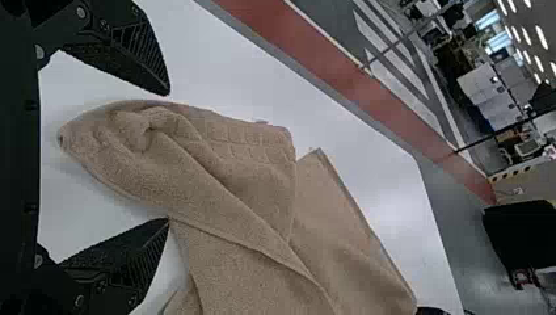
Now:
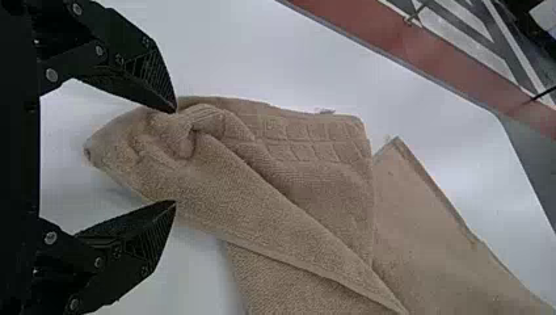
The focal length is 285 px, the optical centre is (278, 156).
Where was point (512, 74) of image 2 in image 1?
[440, 128]
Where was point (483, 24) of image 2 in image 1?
[421, 83]
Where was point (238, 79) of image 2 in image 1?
[211, 97]
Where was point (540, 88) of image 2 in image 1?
[461, 144]
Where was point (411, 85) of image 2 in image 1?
[348, 123]
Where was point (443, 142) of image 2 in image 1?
[368, 171]
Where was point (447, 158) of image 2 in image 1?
[369, 184]
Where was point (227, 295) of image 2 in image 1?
[184, 261]
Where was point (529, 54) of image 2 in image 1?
[455, 114]
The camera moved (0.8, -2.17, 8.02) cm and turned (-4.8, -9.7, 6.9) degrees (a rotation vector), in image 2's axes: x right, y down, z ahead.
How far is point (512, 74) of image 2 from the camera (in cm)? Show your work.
In image 1: (440, 128)
Lens distortion: small
With the camera's turn undone = (440, 128) rotated by (4.8, 9.7, -6.9) degrees = (508, 73)
Shift in x = 508 − 512 = -4 px, too small to triangulate
Depth by eye ≈ 405.2 cm
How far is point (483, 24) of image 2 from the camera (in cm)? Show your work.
In image 1: (421, 83)
Lens distortion: small
With the camera's turn undone = (421, 83) rotated by (4.8, 9.7, -6.9) degrees = (480, 25)
Shift in x = 480 − 483 = -3 px, too small to triangulate
Depth by eye ≈ 455.0 cm
